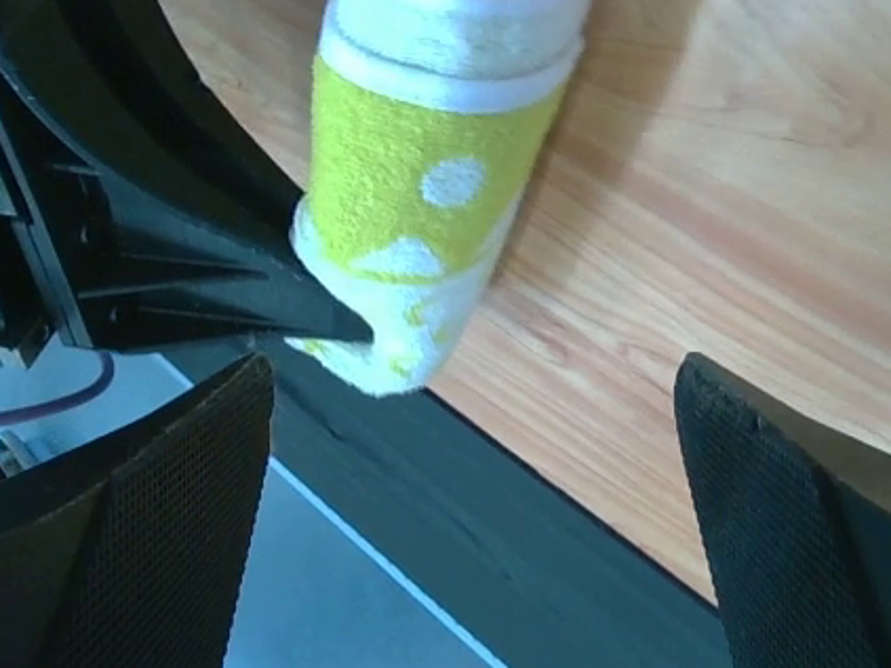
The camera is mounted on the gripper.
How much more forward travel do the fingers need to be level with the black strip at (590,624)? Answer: Roughly 1.5 centimeters.
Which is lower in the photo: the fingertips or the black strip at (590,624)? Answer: In the photo, the black strip at (590,624) appears lower than the fingertips.
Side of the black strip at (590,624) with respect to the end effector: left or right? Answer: Going by the photo, right.
